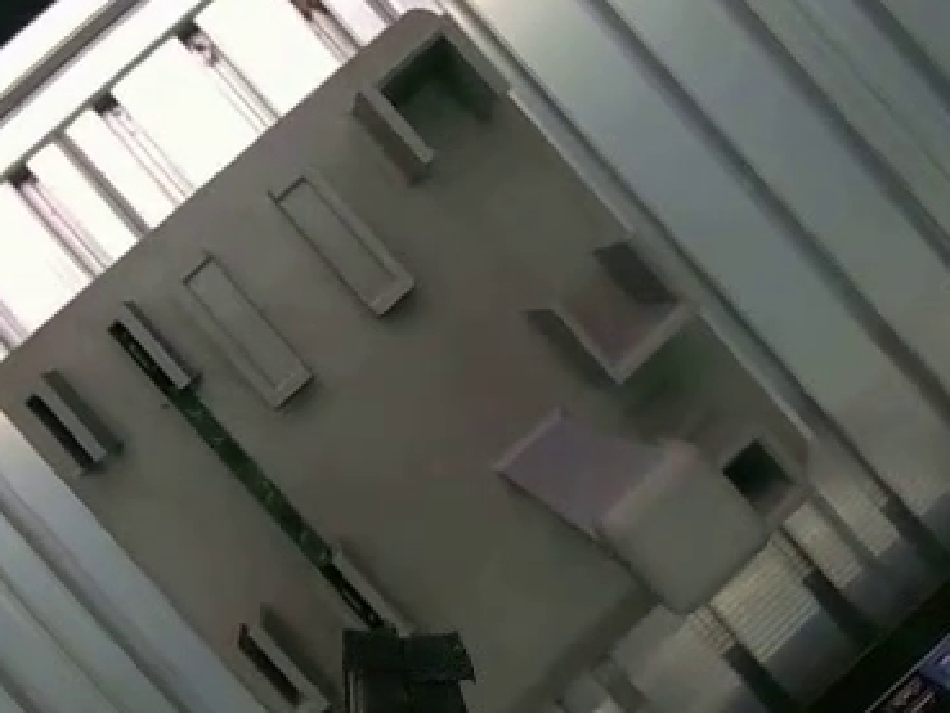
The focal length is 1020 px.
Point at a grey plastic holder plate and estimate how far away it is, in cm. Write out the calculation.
Location: (351, 292)
Edge pixels: (204, 190), (603, 652)
Size in pixels = sqrt((603 - 204)^2 + (652 - 190)^2) = 610 px
Physical size ≈ 21.7 cm
Distance from the camera = focal length * physical size / size in pixels = 1020 * 21.7 / 610 = 36.3 cm
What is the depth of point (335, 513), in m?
0.357
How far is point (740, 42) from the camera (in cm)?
37.5
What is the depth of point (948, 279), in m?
0.374
